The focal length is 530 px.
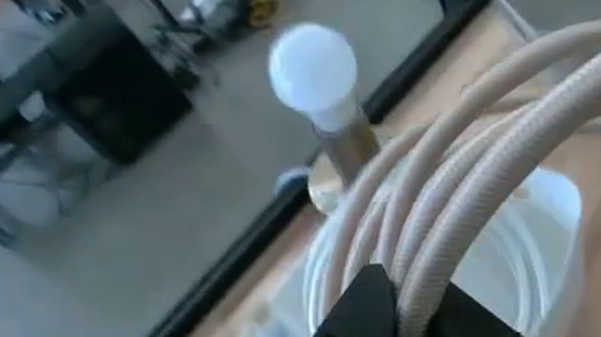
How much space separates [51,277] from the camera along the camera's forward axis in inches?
90.70

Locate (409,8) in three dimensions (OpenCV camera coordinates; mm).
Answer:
(478, -690, 2290)

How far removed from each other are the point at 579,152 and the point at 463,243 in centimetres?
32.8

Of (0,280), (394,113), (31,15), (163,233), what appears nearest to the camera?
(394,113)

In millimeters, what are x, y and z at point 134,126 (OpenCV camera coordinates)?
(-756, -191, 2550)

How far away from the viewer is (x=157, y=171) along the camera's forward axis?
2472 millimetres

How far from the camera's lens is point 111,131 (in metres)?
2.498

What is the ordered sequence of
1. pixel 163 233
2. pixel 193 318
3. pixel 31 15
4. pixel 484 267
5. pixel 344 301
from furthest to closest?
pixel 31 15, pixel 163 233, pixel 193 318, pixel 484 267, pixel 344 301

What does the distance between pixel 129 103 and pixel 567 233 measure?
96.69 inches

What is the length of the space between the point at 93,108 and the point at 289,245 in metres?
2.191

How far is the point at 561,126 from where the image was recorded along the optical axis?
0.241 ft

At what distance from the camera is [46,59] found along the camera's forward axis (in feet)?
7.817

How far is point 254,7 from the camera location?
3.003m

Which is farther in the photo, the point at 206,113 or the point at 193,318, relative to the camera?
the point at 206,113

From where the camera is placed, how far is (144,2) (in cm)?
338.8

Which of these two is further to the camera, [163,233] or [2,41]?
[2,41]

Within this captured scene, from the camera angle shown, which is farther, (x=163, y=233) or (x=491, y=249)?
(x=163, y=233)

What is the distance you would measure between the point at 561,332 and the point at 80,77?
239.7cm

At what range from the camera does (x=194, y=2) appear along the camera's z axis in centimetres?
310.2

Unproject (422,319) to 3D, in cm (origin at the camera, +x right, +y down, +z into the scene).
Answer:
(2.0, 2.4, 8.2)

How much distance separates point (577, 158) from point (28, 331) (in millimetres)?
2249

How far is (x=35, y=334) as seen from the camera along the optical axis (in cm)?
207.8

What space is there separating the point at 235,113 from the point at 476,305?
2434 millimetres
